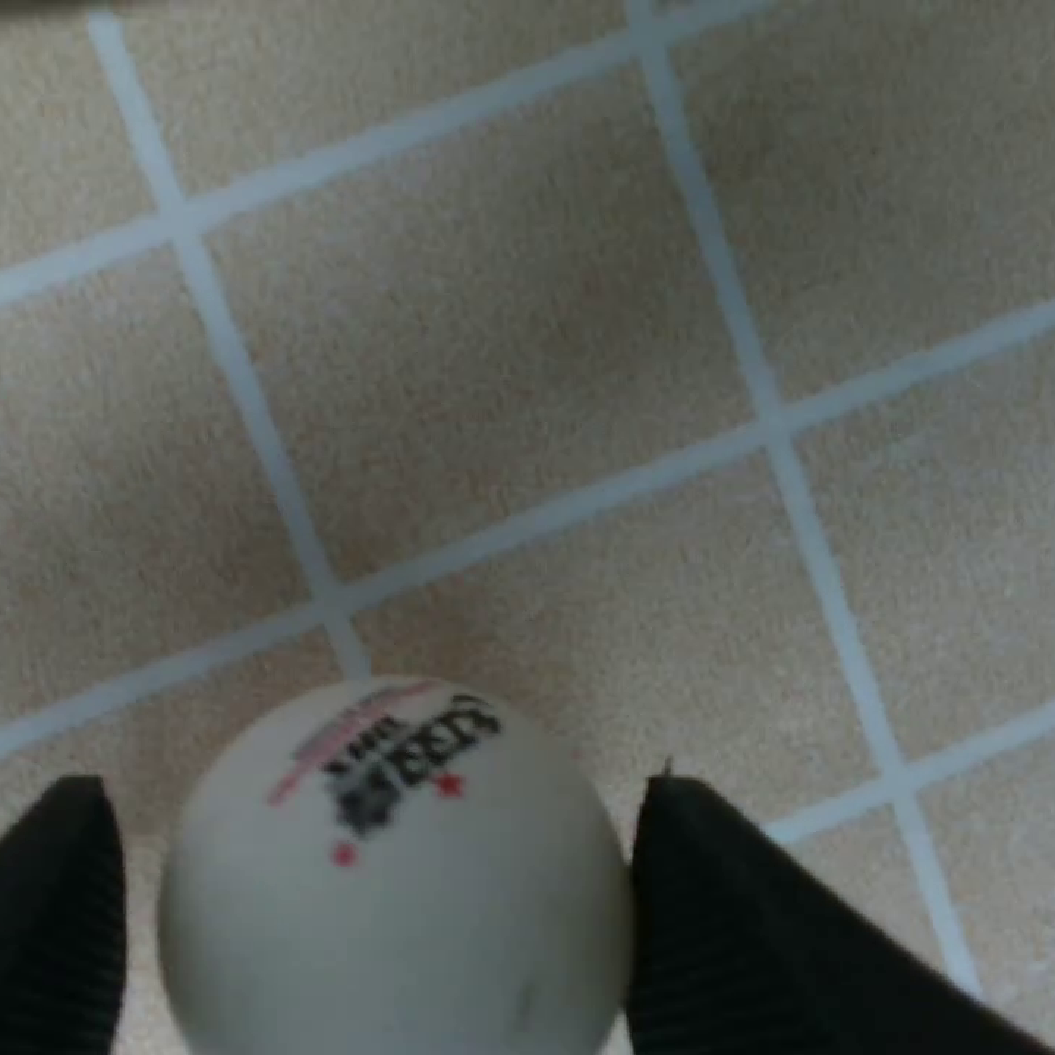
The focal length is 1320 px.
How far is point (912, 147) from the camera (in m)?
0.132
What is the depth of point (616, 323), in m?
0.131
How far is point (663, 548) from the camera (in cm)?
13.3
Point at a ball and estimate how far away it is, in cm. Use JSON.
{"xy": [396, 896], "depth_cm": 9.6}
